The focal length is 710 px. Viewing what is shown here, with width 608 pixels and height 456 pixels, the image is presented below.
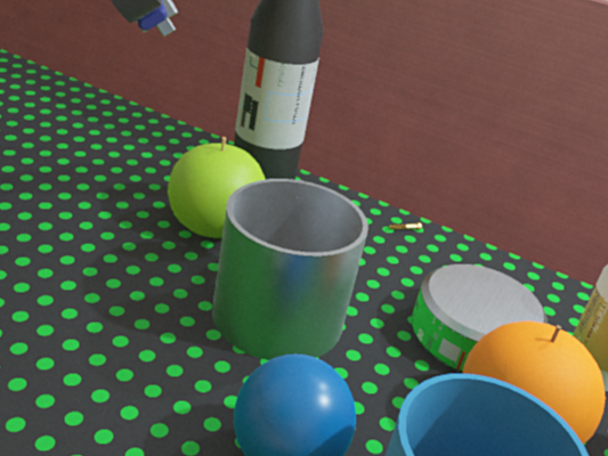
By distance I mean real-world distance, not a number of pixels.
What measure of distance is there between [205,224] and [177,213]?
25 mm

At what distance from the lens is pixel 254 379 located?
1.164 feet

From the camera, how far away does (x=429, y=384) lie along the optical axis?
1.087 feet

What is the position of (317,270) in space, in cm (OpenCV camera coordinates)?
(0.8, 2.4, 40.8)

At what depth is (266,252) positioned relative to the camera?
40.3 cm

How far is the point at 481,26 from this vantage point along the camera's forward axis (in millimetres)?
724

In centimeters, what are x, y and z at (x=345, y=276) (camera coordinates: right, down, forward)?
(2.4, 2.9, 42.5)

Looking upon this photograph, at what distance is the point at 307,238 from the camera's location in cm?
49.2

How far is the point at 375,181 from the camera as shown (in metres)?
0.856

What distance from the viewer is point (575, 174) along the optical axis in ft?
2.434

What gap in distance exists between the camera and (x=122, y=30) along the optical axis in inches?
37.05

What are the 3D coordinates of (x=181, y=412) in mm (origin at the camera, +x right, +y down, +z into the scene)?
(-67, 101, 396)

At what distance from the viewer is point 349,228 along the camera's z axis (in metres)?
0.464
